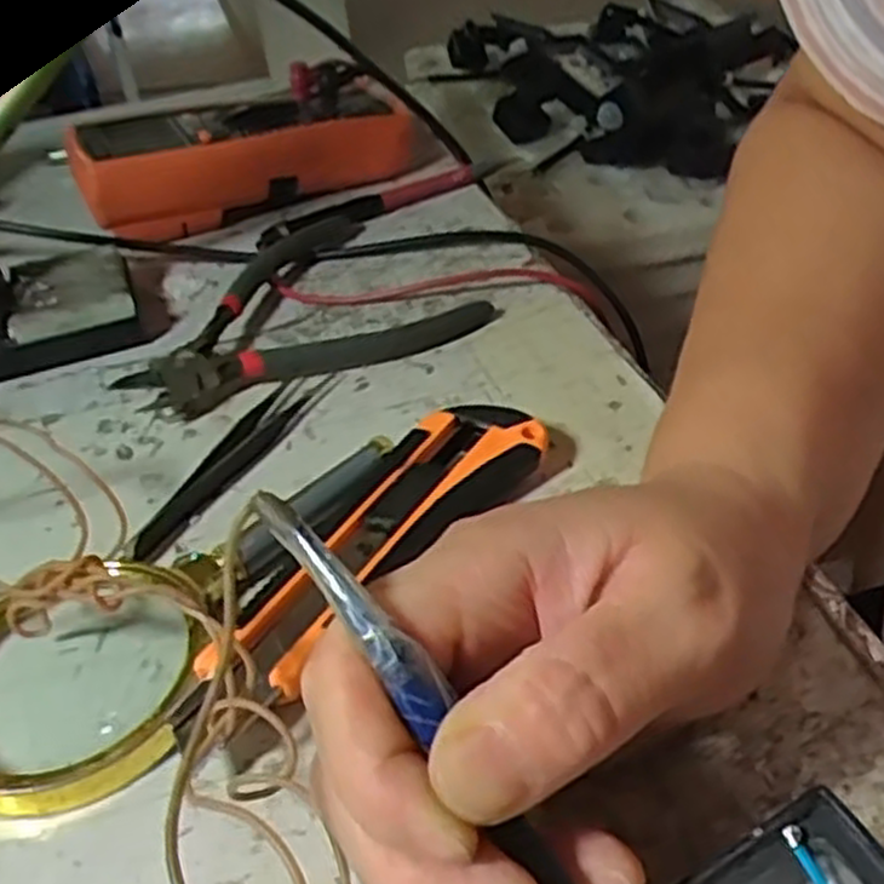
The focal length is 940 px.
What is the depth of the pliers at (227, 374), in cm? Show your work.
Edges: (155, 404), (493, 306)
Physical size across the view ≈ 15.4 cm
Apparent size = √((493 − 155)² + (404 − 306)²) = 352 px
Distance from the camera = focal length × physical size / apparent size = 940 × 15.4 / 352 = 41.1 cm
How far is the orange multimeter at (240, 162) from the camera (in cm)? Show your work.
Edges: (81, 194), (410, 113)
Physical size across the view ≈ 19.3 cm
Apparent size = √((410 − 81)² + (194 − 113)²) = 339 px
Distance from the camera = focal length × physical size / apparent size = 940 × 19.3 / 339 = 53.5 cm
